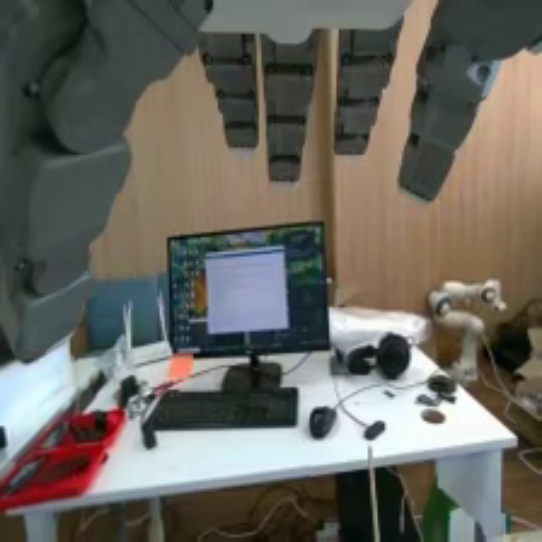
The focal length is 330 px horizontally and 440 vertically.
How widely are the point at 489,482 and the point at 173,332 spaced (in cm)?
98.0

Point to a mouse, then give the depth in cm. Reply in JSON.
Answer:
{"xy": [323, 422], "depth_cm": 86.4}

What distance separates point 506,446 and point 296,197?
2.227 metres

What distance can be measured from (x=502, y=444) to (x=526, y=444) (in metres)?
1.704

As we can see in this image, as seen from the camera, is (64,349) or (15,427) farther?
(64,349)

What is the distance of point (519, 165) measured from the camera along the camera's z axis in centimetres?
283.3

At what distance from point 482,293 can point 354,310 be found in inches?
74.35

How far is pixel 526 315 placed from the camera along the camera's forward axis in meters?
2.953

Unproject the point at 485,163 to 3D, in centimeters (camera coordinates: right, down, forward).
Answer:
(179.9, -68.7, 280.9)

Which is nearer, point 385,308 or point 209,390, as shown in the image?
point 209,390

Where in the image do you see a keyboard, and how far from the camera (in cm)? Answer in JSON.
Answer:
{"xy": [226, 410], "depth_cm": 98.1}

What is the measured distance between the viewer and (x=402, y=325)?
1.210 meters

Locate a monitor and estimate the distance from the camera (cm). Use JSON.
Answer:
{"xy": [187, 284], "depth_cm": 114.9}

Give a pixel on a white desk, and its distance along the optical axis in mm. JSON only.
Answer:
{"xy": [376, 417], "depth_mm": 910}

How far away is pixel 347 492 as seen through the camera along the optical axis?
1.109 m

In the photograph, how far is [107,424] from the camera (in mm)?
946

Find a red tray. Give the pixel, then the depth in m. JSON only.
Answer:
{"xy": [47, 487], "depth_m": 0.743}

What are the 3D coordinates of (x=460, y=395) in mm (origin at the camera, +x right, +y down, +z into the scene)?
(546, 278, 965)

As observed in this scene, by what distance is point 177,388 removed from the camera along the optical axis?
115.8cm

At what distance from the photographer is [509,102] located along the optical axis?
2773 mm

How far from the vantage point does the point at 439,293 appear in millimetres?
2603
